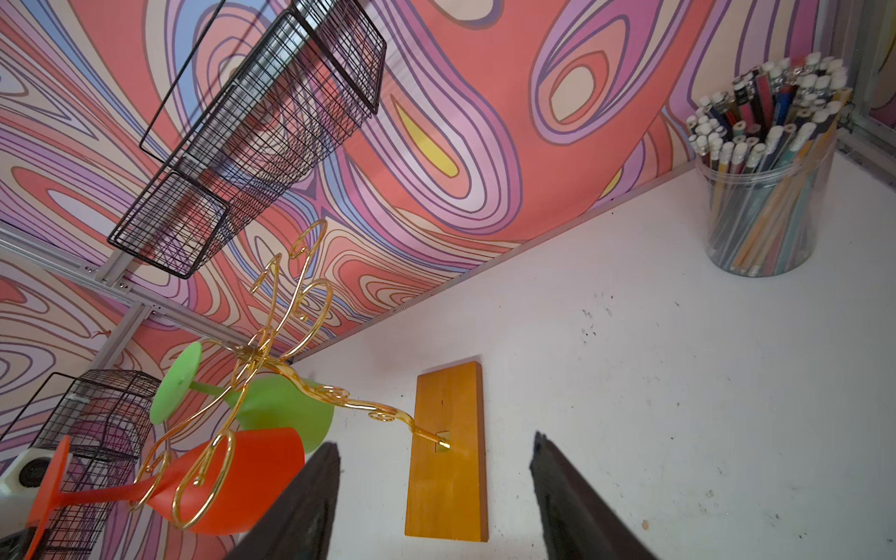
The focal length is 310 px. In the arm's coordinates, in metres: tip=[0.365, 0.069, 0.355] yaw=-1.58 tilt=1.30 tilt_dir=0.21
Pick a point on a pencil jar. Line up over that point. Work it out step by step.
Pencil jar: at (763, 208)
Going straight down, the gripper lands at: (647, 548)
Offset right in the image ≈ 0.206 m
Offset up in the image ≈ 0.207 m
Image right, in the arm's axes = (cos(yaw), sin(yaw)) = (cos(-1.58), sin(-1.58)) = (-0.009, -1.000)
Image up, in the arm's axes = (-sin(yaw), cos(yaw)) = (1.000, -0.009)
Move = offset right × image right + offset up × image up = 0.206 × (-0.009, -1.000) + 0.207 × (1.000, -0.009) = (0.205, -0.208) m
Goal = tip + move = (0.365, 0.069) + (0.205, -0.208) = (0.570, -0.139) m
Length of the move = √(0.205² + (-0.208)²) = 0.292 m
Already lined up (within 0.02 m)? 0.292 ≥ 0.02, so no
